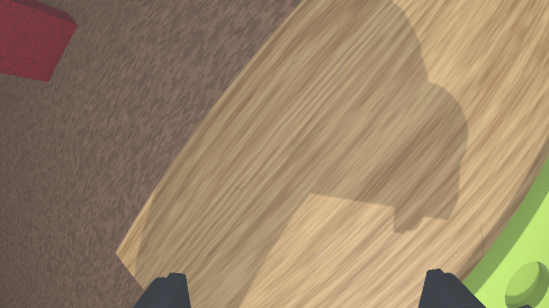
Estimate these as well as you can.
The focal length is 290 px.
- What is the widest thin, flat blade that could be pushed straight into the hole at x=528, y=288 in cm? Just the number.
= 3.1
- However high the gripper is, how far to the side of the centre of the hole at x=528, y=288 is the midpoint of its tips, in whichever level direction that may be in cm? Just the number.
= 11.5
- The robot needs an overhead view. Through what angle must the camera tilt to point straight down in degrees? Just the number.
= 17
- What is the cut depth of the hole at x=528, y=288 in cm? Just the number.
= 1.2
